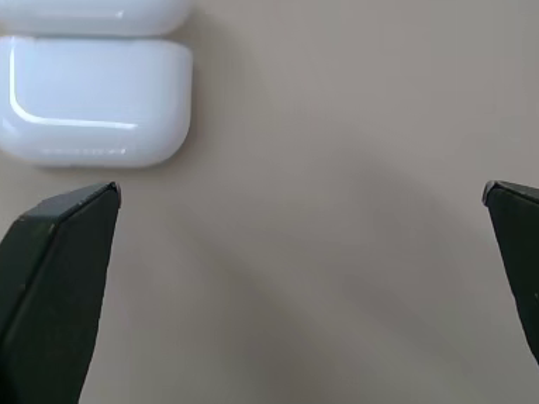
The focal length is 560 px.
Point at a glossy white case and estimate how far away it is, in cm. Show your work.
Location: (68, 102)
Endpoints: (87, 165), (90, 39)
Size in pixels = sqrt((90 - 87)^2 + (165 - 39)^2) = 126 px
True size ≈ 3.0 cm
Depth = focal length * true size / size in pixels = 560 * 3.0 / 126 = 13.3 cm
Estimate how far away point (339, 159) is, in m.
0.143
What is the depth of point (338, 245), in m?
0.135
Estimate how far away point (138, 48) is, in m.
0.133
